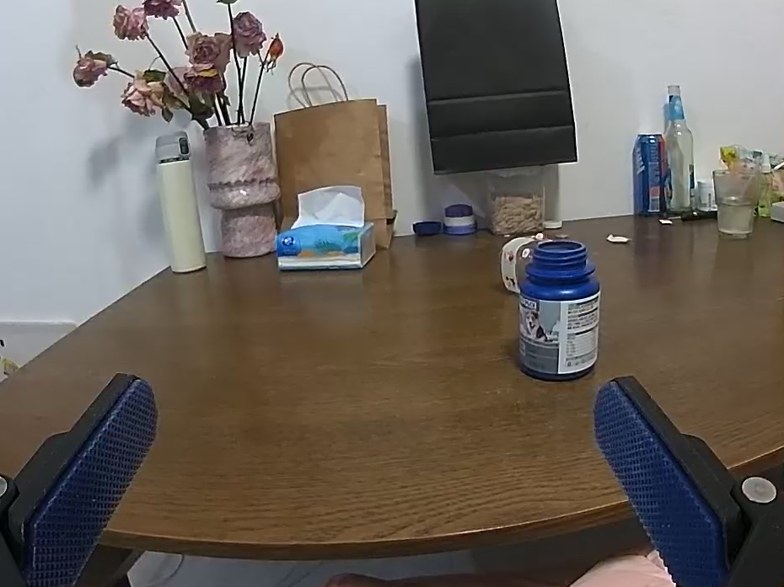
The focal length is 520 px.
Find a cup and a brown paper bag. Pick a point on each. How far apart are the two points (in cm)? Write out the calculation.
Cup: pixel (735, 188), depth ≈ 69.4 cm
Brown paper bag: pixel (332, 141), depth ≈ 91.8 cm
Offset in the image plane ≈ 66.6 cm
Depth offset = 91.8 - 69.4 = 22.4 cm
Total distance = √(offset in the image plane² + depth offset²) = √(66.6² + 22.4²) = 70.3 cm
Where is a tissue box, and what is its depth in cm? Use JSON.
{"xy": [314, 244], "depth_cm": 77.0}
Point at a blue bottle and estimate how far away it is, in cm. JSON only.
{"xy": [561, 294], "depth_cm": 35.8}
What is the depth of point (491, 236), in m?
0.93
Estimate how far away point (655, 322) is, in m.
0.45
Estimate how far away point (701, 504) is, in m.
0.06
